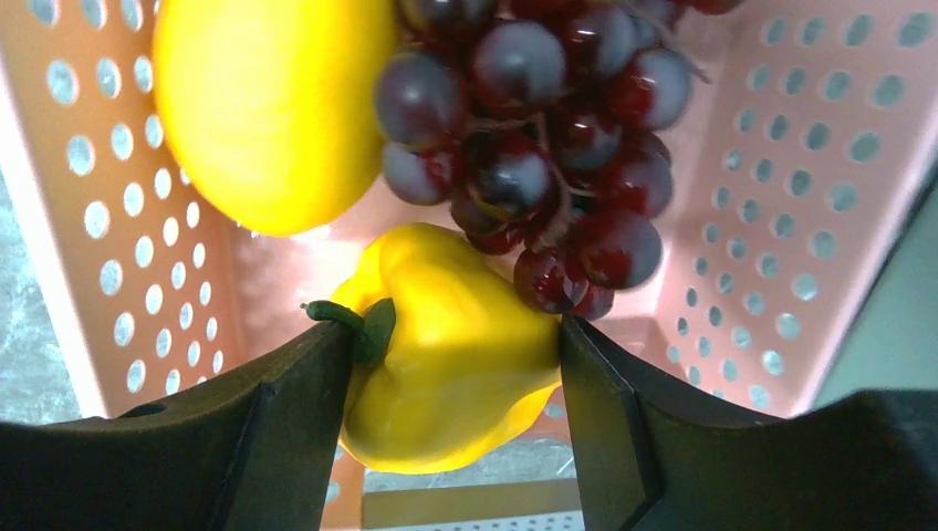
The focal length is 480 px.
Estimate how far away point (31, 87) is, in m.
0.090
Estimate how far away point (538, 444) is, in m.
0.262
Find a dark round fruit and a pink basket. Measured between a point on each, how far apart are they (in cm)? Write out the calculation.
Dark round fruit: at (552, 284), depth ≈ 12.5 cm
Pink basket: at (802, 137), depth ≈ 15.3 cm
Difference across the image ≈ 9.7 cm
Depth difference = 15.3 − 12.5 = 2.8 cm
Straight-line distance = √(difference across the image² + depth difference²) = √(9.7² + 2.8²) = 10.1 cm
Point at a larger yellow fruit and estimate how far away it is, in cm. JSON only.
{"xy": [268, 65], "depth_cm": 10.9}
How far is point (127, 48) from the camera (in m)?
0.118
